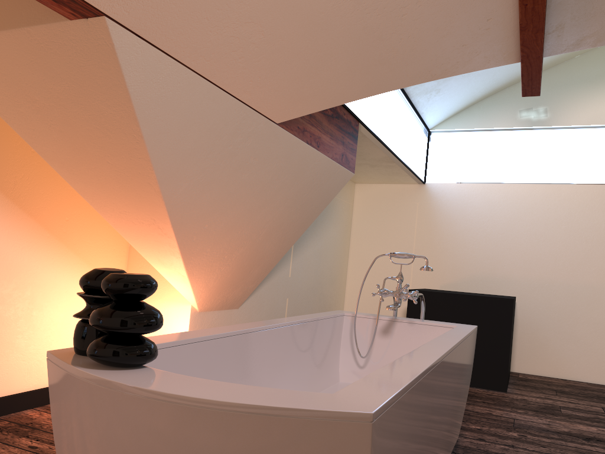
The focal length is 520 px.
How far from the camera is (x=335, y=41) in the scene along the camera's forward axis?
2031 millimetres

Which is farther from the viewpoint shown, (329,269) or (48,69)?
(329,269)

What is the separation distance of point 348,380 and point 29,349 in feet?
5.77

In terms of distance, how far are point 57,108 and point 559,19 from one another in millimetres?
2260

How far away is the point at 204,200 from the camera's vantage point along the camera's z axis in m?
2.47

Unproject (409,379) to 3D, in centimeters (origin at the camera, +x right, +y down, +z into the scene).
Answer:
(26, 31, 125)

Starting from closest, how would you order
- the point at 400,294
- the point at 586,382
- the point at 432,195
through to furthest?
the point at 400,294
the point at 586,382
the point at 432,195

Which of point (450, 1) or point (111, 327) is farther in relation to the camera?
point (450, 1)

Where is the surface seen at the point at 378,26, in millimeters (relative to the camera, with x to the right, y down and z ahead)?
(297, -865, 2049)

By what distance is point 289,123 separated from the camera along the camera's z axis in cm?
259

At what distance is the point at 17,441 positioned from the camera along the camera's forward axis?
7.91ft

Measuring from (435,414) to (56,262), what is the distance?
2.30 m

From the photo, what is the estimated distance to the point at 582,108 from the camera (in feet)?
17.2

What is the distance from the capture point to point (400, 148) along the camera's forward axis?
486 cm

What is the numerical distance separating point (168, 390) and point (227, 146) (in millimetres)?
1508

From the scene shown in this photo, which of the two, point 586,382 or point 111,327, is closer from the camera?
point 111,327

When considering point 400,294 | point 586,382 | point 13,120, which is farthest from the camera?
point 586,382

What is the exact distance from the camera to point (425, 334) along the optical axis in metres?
2.80

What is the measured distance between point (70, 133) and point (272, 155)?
3.16 ft

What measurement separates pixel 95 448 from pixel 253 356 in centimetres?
94

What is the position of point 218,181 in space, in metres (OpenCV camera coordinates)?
(-0.39, -0.31, 2.44)

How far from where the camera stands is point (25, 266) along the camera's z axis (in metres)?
2.81

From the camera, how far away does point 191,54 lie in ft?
5.80
